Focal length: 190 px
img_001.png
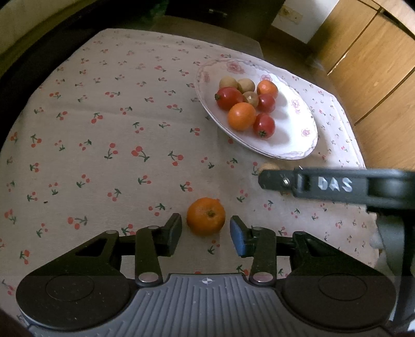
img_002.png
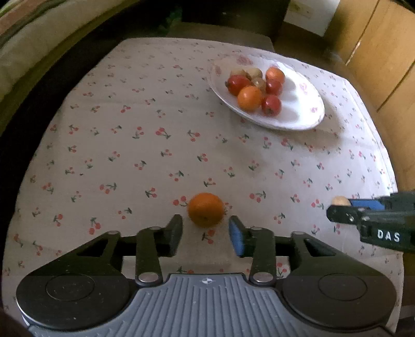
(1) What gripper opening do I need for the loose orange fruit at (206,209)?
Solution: 31 mm
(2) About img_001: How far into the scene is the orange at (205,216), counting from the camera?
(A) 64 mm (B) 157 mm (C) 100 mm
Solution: (B)
